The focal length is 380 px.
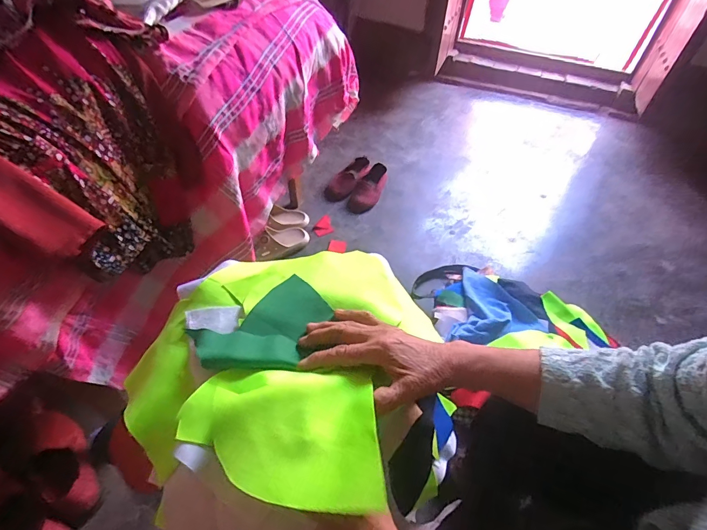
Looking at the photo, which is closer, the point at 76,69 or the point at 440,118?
the point at 76,69

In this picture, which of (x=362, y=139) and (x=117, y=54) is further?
(x=362, y=139)

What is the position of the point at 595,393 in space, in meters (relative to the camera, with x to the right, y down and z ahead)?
(0.221, 0.117, 0.351)

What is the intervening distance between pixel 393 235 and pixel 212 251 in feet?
2.165

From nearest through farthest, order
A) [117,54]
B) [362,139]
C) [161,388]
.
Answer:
[161,388], [117,54], [362,139]

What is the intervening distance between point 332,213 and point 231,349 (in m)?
0.987

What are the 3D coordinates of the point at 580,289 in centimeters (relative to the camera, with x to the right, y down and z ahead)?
(67.1, 7.1, 113.5)

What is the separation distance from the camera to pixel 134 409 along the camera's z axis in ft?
1.230

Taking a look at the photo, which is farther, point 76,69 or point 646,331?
point 646,331

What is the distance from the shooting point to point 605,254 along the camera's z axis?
125.6 centimetres

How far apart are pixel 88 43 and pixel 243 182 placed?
297mm

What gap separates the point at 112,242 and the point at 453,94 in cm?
208.2

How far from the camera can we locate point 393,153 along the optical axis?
5.407ft

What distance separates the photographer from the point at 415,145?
65.71 inches

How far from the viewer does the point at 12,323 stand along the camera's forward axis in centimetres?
46.1

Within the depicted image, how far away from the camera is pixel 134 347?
2.224ft

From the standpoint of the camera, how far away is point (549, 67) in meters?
2.254

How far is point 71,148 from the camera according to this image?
503 mm

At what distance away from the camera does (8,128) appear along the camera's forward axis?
455mm

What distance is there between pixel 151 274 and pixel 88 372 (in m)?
0.178

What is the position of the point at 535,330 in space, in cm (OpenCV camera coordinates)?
(42.6, 15.2, 89.7)

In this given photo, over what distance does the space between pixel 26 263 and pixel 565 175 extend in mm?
1706

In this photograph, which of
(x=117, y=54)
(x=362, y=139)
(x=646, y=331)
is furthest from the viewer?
(x=362, y=139)
